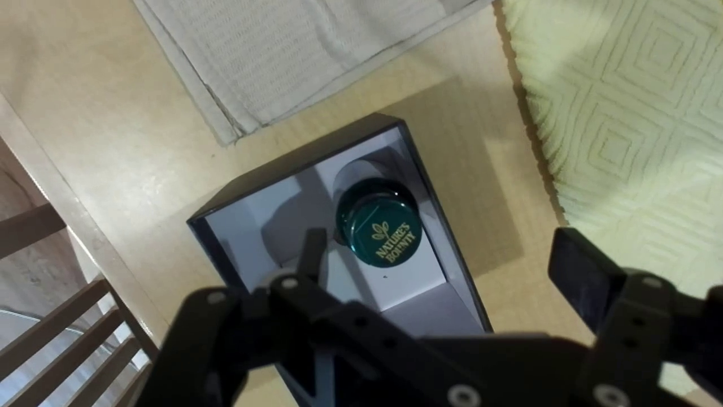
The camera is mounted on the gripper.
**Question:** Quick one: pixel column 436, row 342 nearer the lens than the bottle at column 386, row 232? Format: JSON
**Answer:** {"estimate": true}

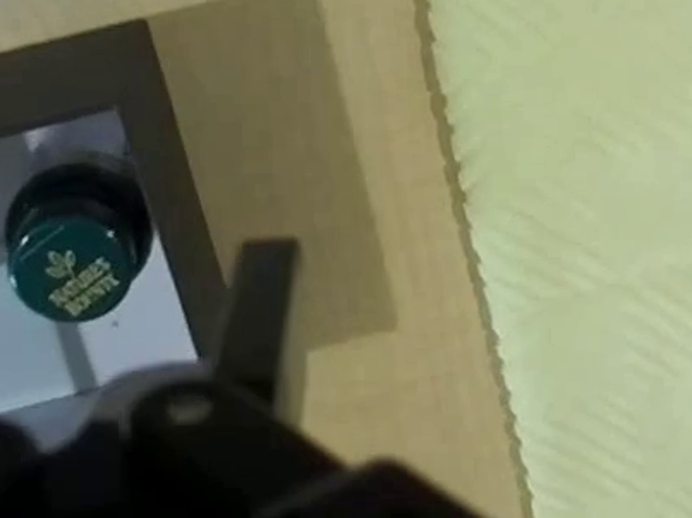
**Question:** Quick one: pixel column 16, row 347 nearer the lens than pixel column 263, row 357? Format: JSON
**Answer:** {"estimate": false}

